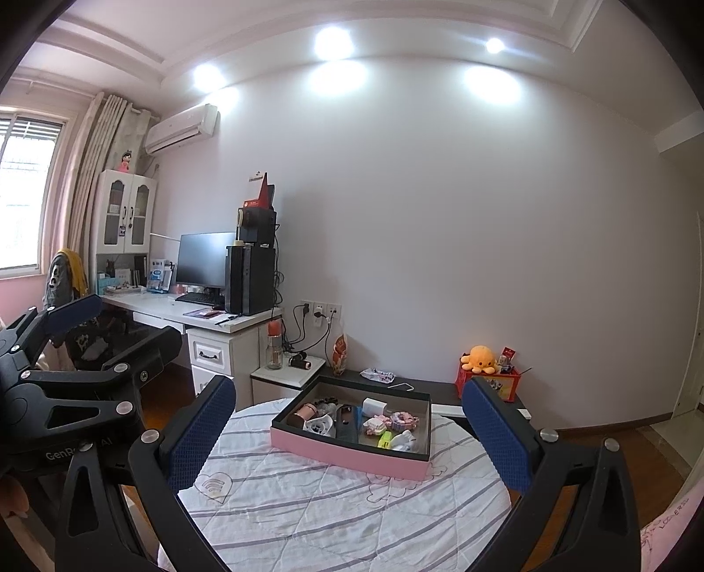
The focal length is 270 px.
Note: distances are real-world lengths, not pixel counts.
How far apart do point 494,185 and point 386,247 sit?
744 mm

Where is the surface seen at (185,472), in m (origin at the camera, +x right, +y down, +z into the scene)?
(-0.052, 0.055, 0.063)

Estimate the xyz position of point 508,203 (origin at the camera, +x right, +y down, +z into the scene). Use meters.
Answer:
(0.926, -0.562, 1.275)

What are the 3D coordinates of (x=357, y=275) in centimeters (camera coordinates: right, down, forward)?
(6.3, -14.7, 153.0)

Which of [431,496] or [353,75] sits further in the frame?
[353,75]

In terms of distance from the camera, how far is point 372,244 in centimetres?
149.0

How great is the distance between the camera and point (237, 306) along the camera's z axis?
4.452 feet

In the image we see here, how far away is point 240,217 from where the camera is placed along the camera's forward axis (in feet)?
4.360

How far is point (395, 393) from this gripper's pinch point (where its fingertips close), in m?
0.518

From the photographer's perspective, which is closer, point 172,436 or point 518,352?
point 172,436

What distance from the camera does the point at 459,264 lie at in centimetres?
138.7

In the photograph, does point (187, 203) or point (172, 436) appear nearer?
point (172, 436)

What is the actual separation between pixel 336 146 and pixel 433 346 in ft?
4.350

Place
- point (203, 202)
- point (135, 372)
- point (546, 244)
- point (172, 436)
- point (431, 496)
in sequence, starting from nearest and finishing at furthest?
point (172, 436) < point (135, 372) < point (431, 496) < point (546, 244) < point (203, 202)

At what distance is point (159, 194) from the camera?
1881mm

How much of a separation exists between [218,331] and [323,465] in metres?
0.954

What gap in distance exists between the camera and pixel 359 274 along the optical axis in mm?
1526

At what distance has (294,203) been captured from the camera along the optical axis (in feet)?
5.165

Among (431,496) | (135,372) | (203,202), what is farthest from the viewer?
(203,202)

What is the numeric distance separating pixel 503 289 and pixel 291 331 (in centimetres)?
128.4

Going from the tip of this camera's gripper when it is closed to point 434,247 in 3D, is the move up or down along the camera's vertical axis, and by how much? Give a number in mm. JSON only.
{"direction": "up", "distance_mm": 335}

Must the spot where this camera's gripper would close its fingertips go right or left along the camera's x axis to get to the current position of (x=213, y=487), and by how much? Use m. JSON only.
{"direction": "left", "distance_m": 0.201}

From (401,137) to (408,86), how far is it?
0.429 m

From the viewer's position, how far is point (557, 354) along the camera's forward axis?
1.282m

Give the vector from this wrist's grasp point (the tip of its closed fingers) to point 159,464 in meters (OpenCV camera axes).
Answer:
(-0.056, 0.011, -0.074)

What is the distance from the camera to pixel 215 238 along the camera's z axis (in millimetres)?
1561

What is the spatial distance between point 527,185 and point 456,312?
2.937ft
